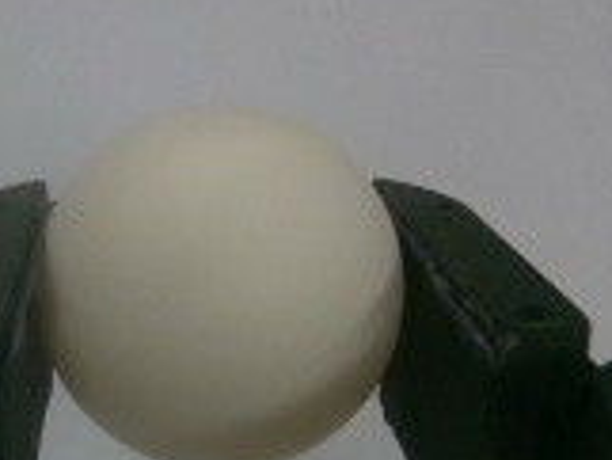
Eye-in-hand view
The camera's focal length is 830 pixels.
**Question:** Which of these two is further from the camera: the point at (43, 233), the point at (222, 62)?
**Answer:** point at (222, 62)

**Question:** Give me the depth of the point at (492, 446). I need it in mm. Leave out the unit.
**Answer:** 76

**Question:** The point at (24, 77) or the point at (606, 290), farther from camera?
**Answer:** point at (606, 290)

